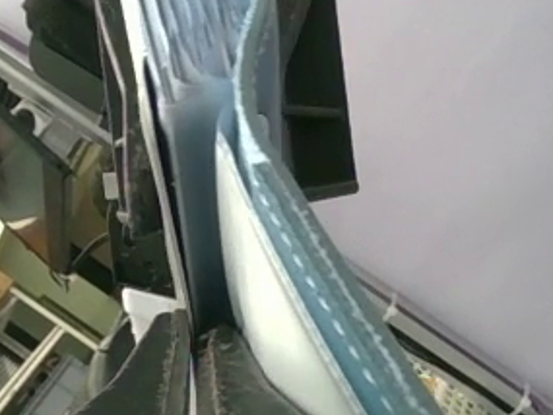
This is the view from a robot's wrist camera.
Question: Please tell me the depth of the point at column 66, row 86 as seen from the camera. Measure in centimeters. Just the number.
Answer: 37.3

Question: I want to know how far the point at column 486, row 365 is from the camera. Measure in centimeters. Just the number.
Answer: 79.3

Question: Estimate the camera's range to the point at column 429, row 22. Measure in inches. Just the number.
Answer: 25.4

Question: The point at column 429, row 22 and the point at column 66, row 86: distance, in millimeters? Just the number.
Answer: 353

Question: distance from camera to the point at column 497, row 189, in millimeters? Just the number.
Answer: 702

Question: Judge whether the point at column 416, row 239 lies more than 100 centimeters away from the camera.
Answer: nope

